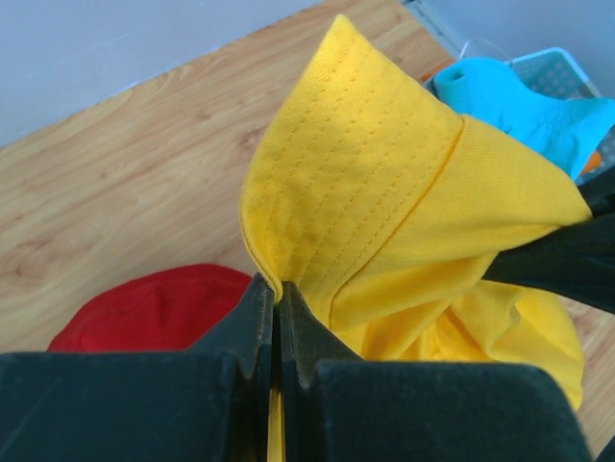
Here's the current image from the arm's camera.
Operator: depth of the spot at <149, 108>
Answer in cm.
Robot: About 53.3 cm.
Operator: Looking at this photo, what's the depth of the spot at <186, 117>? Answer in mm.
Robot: About 540 mm from the camera.
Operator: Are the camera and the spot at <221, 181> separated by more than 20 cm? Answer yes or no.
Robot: Yes.
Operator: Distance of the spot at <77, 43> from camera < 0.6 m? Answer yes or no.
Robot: Yes.
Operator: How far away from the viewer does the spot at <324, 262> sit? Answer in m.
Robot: It's 0.133 m away.
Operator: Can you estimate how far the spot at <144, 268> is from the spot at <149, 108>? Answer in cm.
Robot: Roughly 21.7 cm.
